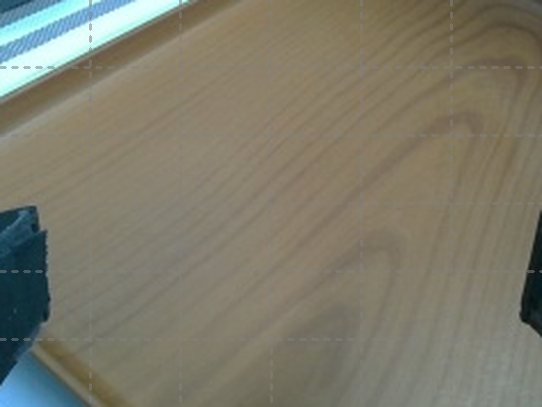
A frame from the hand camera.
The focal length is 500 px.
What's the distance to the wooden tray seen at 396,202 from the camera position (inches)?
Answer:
8.0 inches
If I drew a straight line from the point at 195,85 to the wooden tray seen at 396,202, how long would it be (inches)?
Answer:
4.0 inches
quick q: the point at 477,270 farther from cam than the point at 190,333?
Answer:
Yes
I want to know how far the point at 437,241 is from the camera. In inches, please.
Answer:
7.7 inches
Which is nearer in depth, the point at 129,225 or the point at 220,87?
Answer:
The point at 129,225
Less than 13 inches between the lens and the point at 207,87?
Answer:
Yes
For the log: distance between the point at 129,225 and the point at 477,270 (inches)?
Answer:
5.0 inches
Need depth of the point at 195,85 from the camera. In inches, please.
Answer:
8.7 inches
